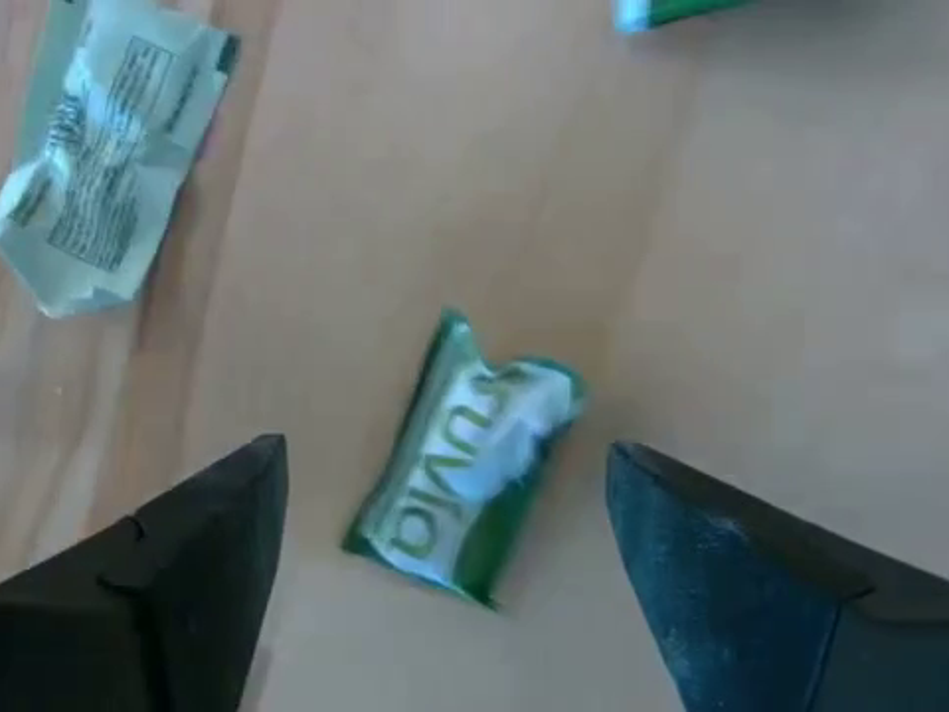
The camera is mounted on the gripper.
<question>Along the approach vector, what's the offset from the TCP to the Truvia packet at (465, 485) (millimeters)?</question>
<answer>About 7 mm.</answer>
